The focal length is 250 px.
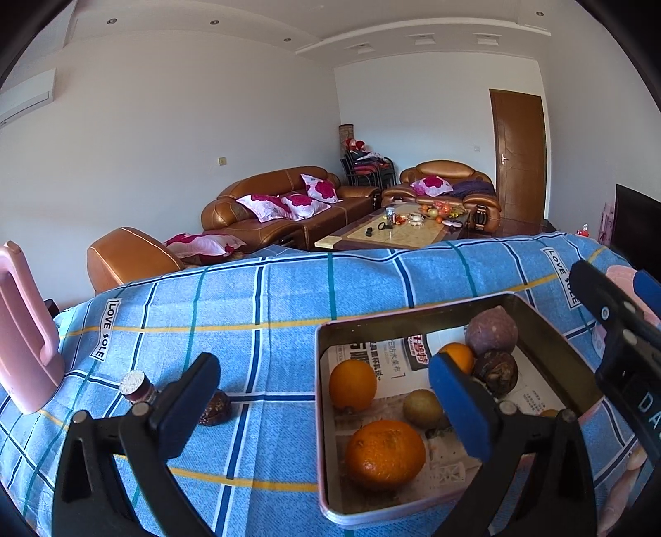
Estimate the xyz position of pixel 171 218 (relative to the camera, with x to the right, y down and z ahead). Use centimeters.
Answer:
(-140.1, -59.3, 198.9)

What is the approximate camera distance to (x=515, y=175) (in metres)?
2.802

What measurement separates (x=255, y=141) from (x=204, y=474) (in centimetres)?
311.9

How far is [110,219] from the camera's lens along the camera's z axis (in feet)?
4.879

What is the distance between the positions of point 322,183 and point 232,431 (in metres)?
3.078

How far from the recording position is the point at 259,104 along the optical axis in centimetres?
245.9

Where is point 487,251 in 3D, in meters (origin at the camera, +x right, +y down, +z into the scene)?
(0.203, -0.038, 0.263)

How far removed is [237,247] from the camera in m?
1.495

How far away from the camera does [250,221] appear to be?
6.975 feet

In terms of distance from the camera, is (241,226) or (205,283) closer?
(205,283)

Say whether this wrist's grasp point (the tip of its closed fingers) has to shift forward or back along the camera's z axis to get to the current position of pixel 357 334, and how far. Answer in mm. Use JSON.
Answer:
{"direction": "forward", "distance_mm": 83}

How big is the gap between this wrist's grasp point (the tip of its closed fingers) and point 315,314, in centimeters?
11.8

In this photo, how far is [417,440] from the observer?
0.114 metres

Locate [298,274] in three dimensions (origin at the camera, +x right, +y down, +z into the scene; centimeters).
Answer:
(-2.6, -0.9, 27.3)

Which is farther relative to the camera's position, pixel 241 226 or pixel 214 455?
pixel 241 226

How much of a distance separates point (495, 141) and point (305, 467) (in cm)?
434.1

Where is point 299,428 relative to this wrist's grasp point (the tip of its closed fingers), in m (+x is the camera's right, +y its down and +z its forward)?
(-0.017, 0.073, 0.034)

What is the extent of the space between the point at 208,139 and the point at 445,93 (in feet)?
11.364

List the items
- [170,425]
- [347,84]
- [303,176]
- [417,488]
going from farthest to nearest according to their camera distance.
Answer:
[347,84], [303,176], [417,488], [170,425]

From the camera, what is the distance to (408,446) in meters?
0.109

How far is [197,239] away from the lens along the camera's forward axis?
1.278 m

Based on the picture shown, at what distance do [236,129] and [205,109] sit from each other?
457mm

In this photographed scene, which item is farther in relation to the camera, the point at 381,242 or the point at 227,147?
the point at 227,147

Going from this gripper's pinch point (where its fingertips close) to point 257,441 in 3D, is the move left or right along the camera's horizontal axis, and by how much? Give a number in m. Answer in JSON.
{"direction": "left", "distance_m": 0.047}

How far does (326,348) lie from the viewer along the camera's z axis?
21.5 cm

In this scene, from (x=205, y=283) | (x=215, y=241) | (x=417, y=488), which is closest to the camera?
(x=417, y=488)

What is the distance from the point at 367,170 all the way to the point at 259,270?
11.895 ft
